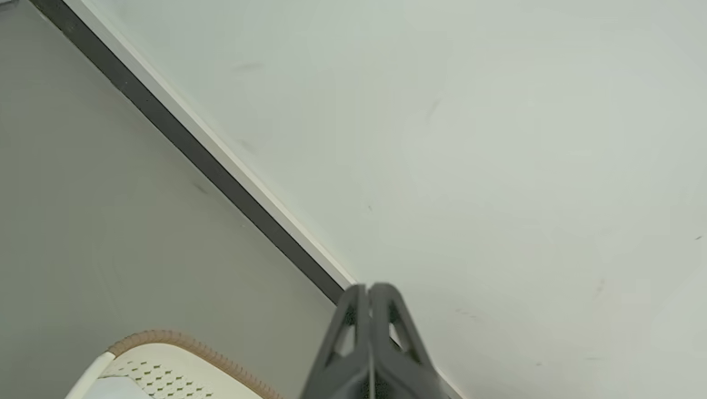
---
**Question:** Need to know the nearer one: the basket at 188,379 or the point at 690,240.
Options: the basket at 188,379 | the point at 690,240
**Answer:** the basket at 188,379

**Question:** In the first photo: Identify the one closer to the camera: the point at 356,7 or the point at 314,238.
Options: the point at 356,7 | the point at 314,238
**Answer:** the point at 356,7

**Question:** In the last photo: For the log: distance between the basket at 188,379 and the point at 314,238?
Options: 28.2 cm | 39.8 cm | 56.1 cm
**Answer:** 39.8 cm

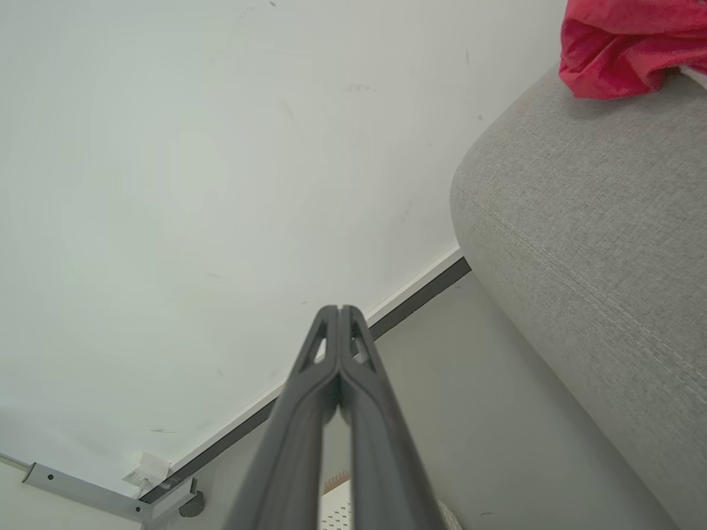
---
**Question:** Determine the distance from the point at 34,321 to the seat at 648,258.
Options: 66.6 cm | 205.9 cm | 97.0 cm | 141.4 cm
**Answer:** 97.0 cm

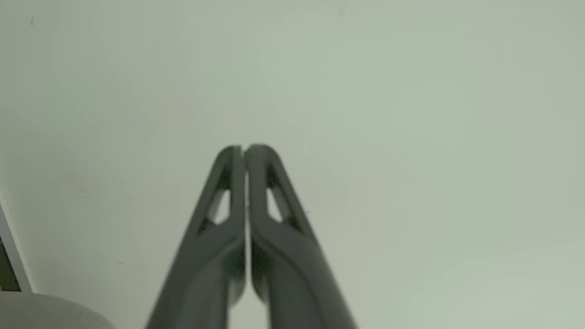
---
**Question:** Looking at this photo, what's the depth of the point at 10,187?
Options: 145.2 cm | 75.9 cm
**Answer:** 75.9 cm

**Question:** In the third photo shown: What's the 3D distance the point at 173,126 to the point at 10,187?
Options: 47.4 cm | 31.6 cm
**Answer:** 31.6 cm

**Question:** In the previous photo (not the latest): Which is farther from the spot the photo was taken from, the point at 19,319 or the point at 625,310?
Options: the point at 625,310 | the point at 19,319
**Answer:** the point at 19,319

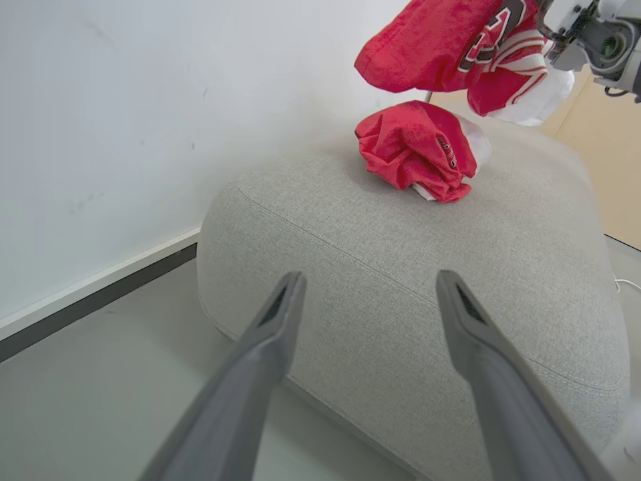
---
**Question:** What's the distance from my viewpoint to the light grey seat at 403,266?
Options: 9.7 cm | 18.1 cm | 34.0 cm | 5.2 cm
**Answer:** 34.0 cm

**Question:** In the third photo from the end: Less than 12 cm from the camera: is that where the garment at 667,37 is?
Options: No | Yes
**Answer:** No

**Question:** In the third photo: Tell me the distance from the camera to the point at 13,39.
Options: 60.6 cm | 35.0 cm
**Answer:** 60.6 cm

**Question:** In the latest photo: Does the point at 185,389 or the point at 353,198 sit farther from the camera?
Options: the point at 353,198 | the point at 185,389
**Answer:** the point at 185,389

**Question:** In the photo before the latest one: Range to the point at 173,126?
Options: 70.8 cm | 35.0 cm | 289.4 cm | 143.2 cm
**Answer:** 70.8 cm

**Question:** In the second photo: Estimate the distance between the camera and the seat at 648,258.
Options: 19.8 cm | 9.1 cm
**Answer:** 19.8 cm

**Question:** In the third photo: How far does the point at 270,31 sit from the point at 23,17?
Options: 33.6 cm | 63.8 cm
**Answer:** 33.6 cm

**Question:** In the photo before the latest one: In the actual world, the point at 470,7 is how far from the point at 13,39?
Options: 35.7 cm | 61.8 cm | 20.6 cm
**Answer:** 61.8 cm

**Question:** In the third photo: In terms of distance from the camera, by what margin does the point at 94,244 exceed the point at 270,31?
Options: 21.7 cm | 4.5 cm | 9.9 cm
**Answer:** 21.7 cm

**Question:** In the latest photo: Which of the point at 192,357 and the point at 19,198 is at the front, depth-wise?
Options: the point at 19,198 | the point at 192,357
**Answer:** the point at 19,198

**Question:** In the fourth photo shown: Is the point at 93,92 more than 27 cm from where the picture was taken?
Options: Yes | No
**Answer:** Yes

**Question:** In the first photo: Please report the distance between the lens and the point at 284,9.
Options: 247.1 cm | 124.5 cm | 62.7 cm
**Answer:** 62.7 cm

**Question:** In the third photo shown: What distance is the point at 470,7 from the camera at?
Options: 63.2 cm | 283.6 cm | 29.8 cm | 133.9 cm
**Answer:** 63.2 cm

